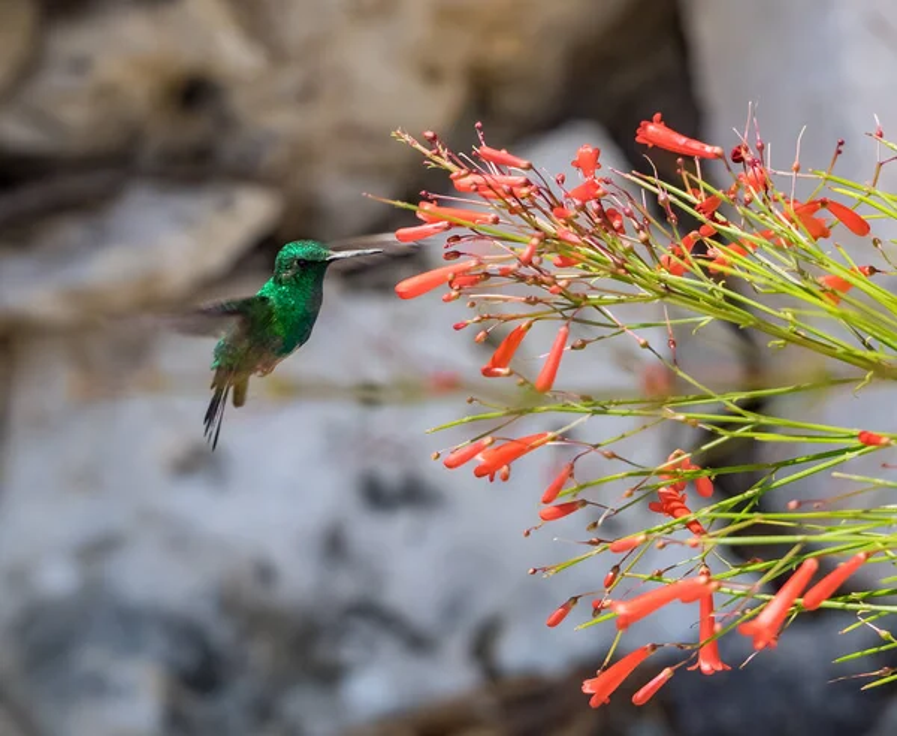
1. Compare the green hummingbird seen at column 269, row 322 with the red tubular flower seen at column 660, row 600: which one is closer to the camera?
the red tubular flower
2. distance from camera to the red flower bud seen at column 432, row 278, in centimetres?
45.0 centimetres
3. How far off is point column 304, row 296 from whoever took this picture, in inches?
19.2 inches
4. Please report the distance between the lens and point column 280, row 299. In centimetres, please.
49.6 centimetres
